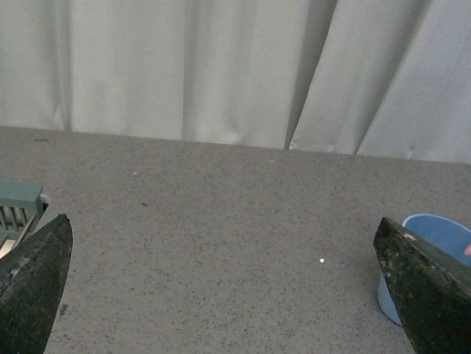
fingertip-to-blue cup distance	375 mm.
